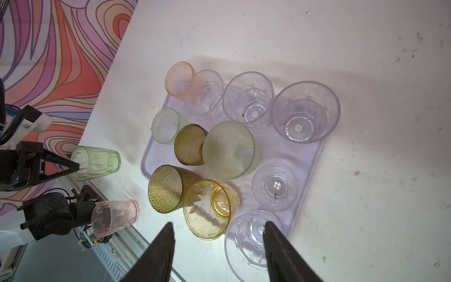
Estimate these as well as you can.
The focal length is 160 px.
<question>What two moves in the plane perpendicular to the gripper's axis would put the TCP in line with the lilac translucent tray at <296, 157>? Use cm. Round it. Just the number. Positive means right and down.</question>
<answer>[15, 7]</answer>
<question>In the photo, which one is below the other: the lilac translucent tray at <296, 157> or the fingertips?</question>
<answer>the fingertips</answer>
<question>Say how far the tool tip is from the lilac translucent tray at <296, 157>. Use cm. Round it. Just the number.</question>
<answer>24</answer>
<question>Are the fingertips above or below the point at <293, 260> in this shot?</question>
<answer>above</answer>
